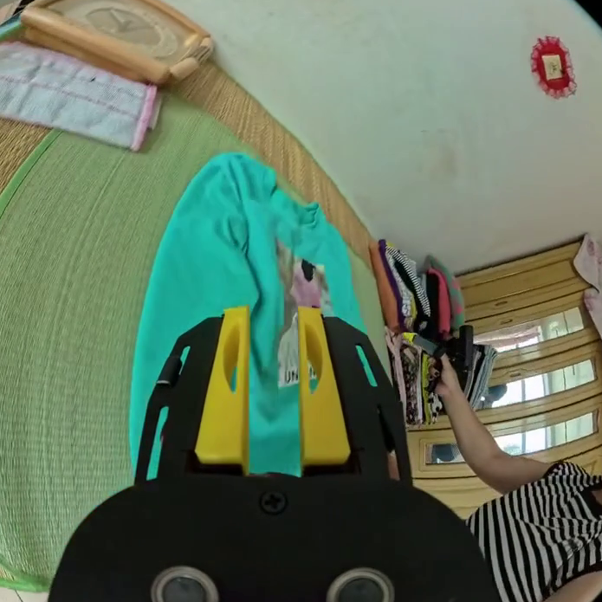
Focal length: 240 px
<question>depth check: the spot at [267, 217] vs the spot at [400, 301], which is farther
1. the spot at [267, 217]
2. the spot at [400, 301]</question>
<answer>2.</answer>
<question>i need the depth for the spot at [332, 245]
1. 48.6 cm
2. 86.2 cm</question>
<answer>2.</answer>
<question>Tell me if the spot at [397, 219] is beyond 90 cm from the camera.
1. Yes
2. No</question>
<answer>1.</answer>
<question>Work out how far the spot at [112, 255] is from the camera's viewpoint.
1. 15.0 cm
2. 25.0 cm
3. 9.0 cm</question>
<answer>2.</answer>
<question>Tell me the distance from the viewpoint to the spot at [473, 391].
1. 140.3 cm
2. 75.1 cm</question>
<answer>1.</answer>
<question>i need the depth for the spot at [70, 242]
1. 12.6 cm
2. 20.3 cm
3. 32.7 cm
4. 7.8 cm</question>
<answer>2.</answer>
